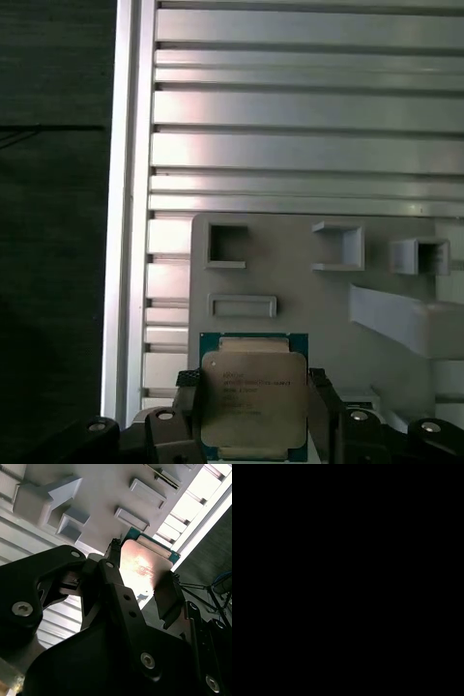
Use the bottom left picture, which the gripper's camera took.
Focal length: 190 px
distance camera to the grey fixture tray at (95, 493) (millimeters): 296
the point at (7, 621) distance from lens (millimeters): 59
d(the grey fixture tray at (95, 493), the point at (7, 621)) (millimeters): 278
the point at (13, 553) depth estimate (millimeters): 377
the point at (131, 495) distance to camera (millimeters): 291
